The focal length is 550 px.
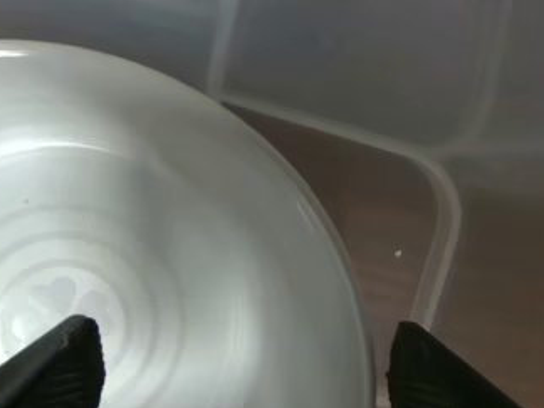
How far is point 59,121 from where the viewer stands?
0.117m

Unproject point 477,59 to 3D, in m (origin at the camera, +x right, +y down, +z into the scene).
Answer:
(0.059, -0.042, 0.157)

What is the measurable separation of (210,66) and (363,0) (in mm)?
46

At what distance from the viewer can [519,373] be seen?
6.78 inches

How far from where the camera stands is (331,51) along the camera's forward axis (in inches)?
5.83

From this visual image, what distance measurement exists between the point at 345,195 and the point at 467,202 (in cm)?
3.7

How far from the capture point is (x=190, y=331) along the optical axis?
0.445 feet

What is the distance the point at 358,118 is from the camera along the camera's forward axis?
0.498 ft

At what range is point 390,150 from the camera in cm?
15.5

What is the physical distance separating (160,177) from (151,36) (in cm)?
4.0

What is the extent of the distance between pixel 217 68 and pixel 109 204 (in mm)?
46

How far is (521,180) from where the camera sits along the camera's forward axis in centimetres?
16.4

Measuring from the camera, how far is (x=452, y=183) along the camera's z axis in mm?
160

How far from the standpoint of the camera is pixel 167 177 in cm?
12.5

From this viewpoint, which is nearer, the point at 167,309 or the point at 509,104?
the point at 167,309

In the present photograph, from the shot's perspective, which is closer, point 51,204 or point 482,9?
point 51,204

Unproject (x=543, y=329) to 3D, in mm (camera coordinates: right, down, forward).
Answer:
(82, 38, 172)

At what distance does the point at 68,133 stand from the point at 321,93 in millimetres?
68

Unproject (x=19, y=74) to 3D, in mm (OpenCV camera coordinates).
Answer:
(-51, -26, 106)

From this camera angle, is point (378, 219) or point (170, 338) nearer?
point (170, 338)

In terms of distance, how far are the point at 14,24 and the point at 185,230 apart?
6.8 cm
